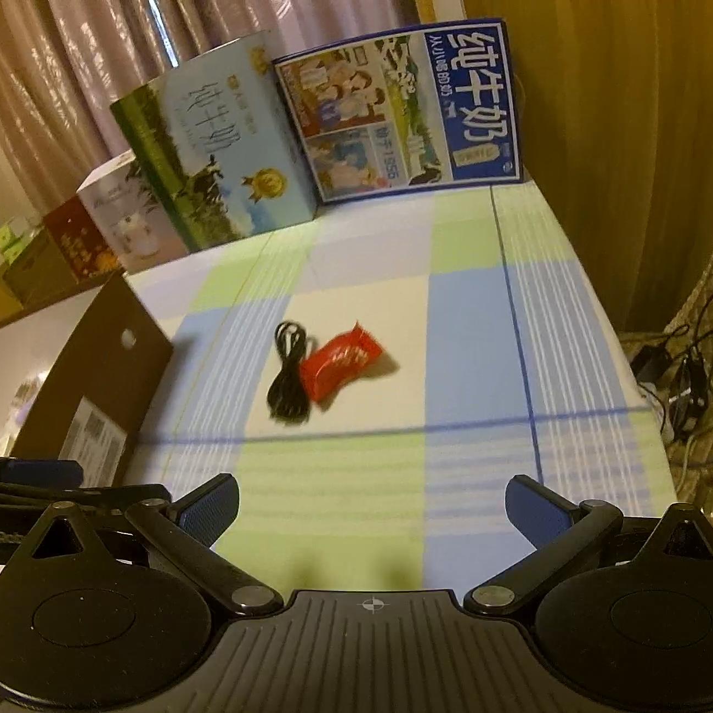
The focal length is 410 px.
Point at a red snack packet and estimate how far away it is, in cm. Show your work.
Position in the image: (341, 360)
Edges: (304, 388), (372, 337)
Apparent size = sqrt((372 - 304)^2 + (388 - 337)^2) = 85 px
Actual size ≈ 6.7 cm
Depth = focal length * actual size / apparent size = 410 * 6.7 / 85 = 32.3 cm
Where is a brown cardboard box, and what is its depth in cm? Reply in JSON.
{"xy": [64, 379], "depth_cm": 26.4}
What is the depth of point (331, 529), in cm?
25.8
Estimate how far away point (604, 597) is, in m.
0.051
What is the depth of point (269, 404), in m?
0.320
